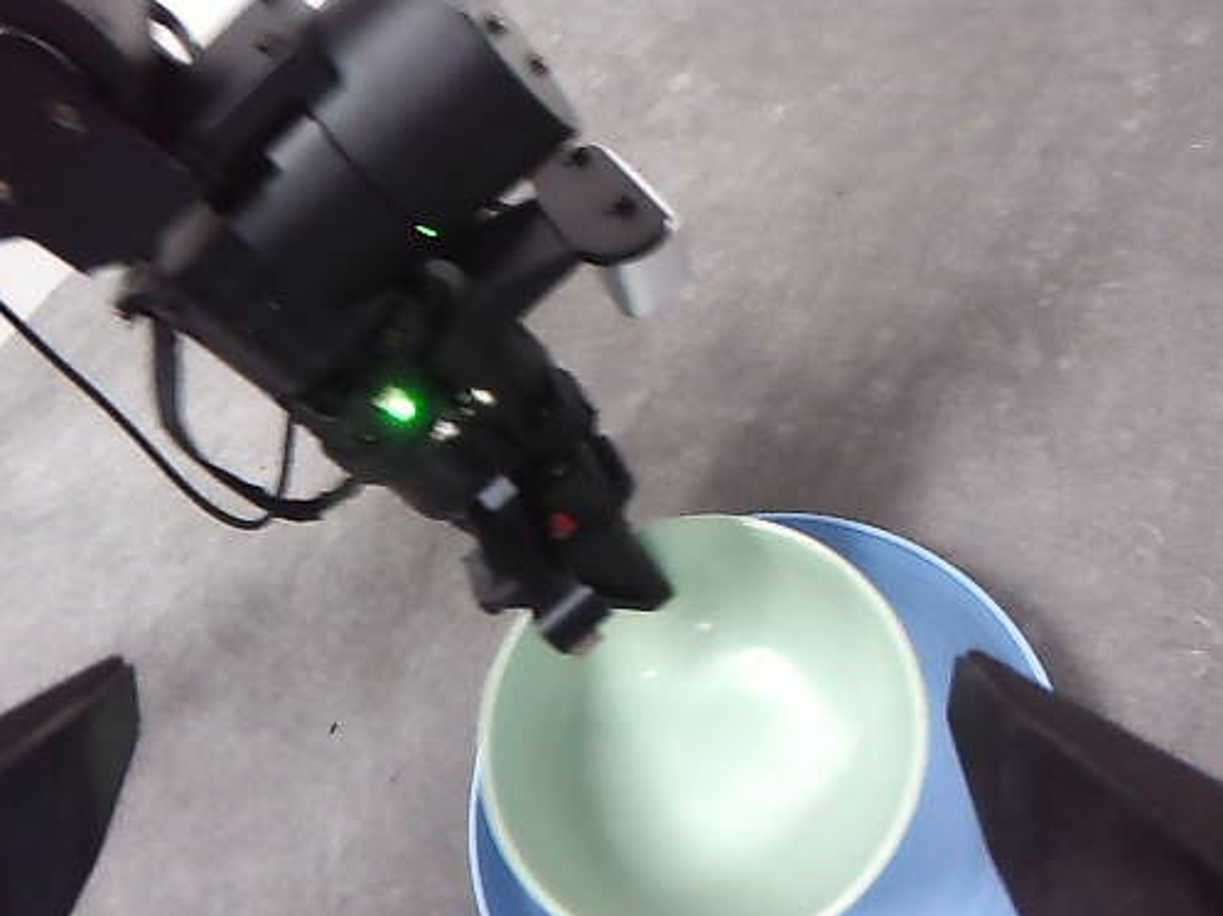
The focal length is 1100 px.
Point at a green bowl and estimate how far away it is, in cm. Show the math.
Pixel: (701, 784)
Opposite edges: (527, 884), (889, 610)
Span in pixels = √((889 − 527)² + (884 − 610)²) = 454 px
Physical span ≈ 13.7 cm
Depth = focal length × physical span ÷ span in pixels = 1100 × 13.7 ÷ 454 = 33.2 cm
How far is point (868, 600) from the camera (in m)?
0.34
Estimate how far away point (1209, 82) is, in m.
0.50
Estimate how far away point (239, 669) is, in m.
0.52
